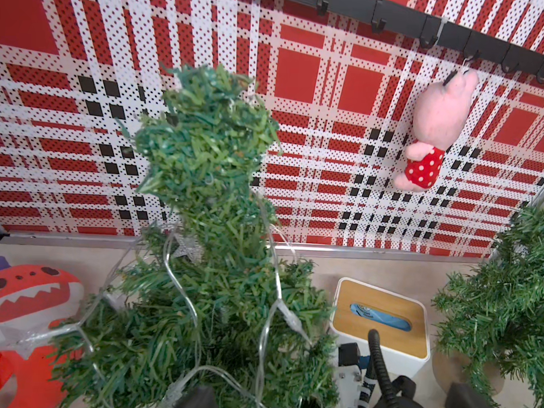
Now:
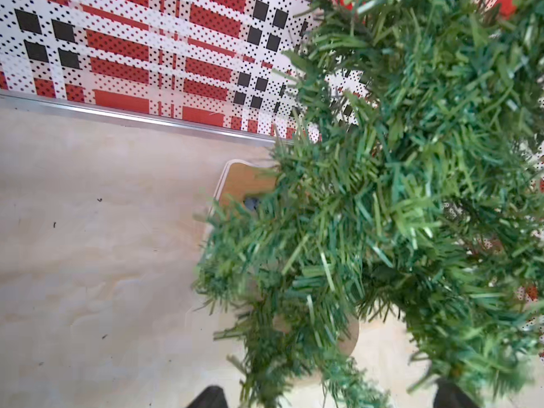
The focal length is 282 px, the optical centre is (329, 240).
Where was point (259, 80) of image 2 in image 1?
[356, 213]
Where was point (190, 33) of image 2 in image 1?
[316, 196]
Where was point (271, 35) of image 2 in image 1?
[365, 189]
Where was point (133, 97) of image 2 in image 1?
[279, 233]
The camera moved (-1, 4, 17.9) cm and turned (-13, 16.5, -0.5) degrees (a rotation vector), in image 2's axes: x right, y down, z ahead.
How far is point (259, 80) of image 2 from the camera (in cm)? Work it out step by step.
Same point in image 1: (356, 213)
Lens distortion: small, but non-square pixels can throw off triangulation
Estimated depth ≈ 48.8 cm
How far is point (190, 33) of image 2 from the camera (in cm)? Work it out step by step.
Same point in image 1: (316, 196)
Lens distortion: small, but non-square pixels can throw off triangulation
Estimated depth ≈ 40.0 cm
